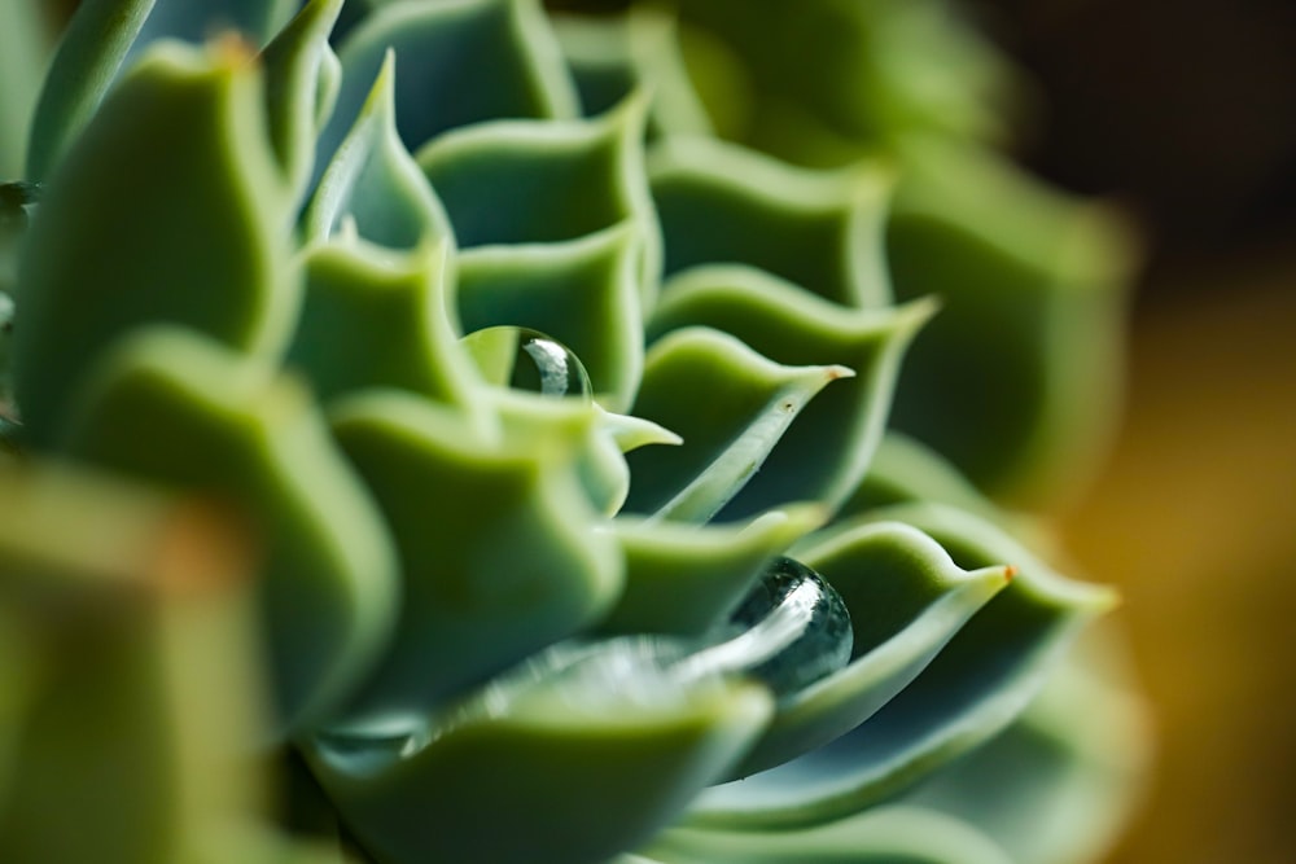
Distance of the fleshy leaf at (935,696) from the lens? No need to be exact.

3 inches

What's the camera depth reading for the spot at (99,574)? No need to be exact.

2 inches

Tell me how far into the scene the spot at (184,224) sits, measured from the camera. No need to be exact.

2 inches

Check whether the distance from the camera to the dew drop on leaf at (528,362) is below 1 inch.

no

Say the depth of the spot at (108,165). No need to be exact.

2 inches

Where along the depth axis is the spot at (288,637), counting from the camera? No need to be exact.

2 inches

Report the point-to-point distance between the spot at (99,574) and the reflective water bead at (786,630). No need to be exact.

1 inch

